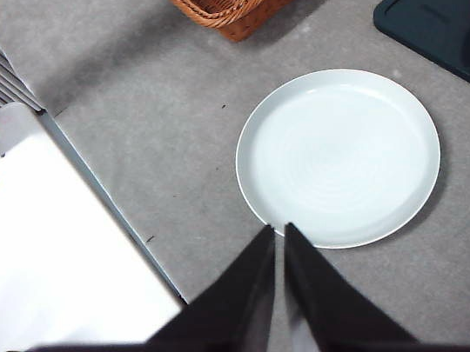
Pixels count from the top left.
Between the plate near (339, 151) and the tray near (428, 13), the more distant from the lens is the tray.
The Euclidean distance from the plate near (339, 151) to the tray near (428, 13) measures 19.4 cm.
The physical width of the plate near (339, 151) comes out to 18.4 cm.
